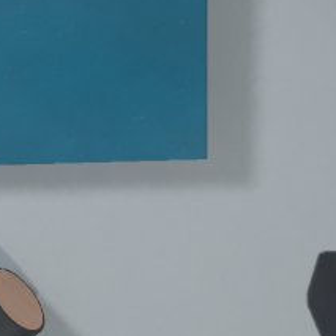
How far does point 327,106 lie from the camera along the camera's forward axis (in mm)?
261

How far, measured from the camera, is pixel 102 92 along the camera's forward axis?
23.3 centimetres

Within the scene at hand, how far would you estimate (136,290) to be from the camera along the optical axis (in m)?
0.282

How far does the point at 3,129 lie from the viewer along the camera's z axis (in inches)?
9.28

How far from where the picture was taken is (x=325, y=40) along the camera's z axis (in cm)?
25.3

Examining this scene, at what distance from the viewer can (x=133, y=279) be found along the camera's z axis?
28.1 cm

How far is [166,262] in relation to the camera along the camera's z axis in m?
0.279

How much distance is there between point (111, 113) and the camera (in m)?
0.235
